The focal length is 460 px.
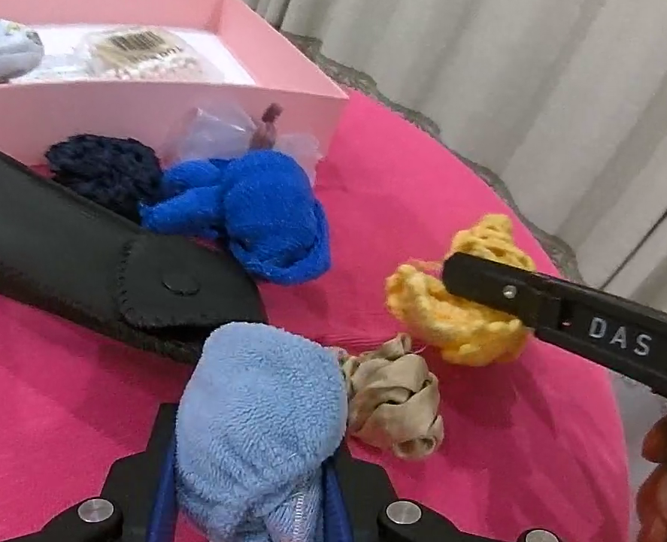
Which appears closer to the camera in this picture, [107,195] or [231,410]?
[231,410]

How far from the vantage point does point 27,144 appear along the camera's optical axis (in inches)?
8.35

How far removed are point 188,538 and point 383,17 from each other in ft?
4.316

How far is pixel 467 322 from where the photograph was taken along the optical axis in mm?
177

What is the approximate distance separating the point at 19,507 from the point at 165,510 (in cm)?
7.9

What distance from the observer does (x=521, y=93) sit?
959 mm

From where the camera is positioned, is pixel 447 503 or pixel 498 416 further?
pixel 498 416

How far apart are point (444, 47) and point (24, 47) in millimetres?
1086

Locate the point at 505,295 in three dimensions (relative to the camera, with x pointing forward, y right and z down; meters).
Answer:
(0.169, 0.065, 0.008)

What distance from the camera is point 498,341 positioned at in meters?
0.173

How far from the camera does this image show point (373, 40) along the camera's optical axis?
121.5cm

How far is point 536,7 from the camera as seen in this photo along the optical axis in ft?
2.738

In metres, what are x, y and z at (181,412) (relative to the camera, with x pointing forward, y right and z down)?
(0.096, -0.033, 0.031)

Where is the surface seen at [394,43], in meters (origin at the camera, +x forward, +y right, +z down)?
(1.132, 0.179, -0.588)

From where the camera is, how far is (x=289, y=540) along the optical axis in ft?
0.273

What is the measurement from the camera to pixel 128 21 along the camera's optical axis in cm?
38.5

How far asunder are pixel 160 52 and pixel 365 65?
107.0cm

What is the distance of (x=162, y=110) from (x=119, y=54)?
87mm

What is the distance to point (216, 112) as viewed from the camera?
0.843 feet

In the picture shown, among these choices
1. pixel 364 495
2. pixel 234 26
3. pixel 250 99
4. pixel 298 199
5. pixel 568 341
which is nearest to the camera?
pixel 364 495

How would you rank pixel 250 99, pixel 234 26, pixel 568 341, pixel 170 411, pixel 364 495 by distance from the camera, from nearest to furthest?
pixel 364 495 → pixel 170 411 → pixel 568 341 → pixel 250 99 → pixel 234 26

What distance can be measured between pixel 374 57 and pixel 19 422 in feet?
4.160

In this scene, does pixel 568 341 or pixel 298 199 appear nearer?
pixel 568 341
